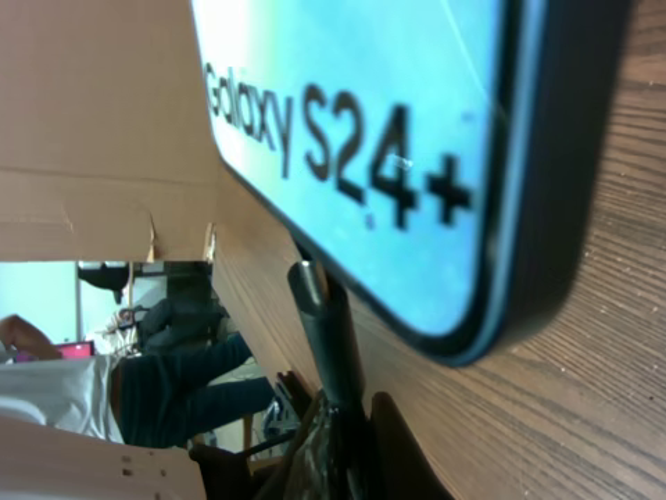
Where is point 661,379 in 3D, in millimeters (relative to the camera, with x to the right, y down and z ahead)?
(149, 59, 192)

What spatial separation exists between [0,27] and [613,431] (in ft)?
2.770

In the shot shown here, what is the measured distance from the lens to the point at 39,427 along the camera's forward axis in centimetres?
28.4

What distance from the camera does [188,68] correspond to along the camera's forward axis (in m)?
0.773

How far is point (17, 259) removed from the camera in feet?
2.485

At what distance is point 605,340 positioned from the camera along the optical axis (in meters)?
0.215

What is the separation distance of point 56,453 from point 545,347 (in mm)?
293

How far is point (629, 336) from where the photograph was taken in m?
0.204

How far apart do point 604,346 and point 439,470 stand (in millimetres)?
171

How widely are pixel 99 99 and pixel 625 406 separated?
79.6 centimetres

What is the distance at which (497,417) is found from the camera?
0.912ft

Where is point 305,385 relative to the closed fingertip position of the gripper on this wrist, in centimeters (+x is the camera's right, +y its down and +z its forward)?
(-3.8, 12.4, 43.9)

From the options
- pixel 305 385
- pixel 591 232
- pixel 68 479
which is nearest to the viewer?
pixel 591 232

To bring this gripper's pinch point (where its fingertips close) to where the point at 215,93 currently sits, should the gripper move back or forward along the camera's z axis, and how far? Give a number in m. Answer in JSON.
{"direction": "back", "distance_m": 0.018}

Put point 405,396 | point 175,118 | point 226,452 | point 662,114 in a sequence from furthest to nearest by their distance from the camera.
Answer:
point 175,118 > point 226,452 > point 405,396 > point 662,114

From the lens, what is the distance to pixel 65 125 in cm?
72.7

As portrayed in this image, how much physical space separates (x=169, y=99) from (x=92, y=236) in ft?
0.881

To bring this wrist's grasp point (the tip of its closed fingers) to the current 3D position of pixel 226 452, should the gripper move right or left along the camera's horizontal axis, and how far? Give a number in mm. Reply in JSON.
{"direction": "left", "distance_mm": 97}

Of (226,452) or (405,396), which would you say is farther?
(226,452)

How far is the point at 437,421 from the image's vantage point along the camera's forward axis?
328 mm

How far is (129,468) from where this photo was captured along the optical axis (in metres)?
0.308

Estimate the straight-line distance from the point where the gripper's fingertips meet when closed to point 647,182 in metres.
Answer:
0.183

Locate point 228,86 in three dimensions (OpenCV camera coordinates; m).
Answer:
(-0.015, -0.024, 0.067)

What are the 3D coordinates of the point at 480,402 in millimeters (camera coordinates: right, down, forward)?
(98, 101, 291)

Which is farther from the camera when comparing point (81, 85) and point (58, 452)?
point (81, 85)

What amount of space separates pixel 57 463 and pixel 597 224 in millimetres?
329
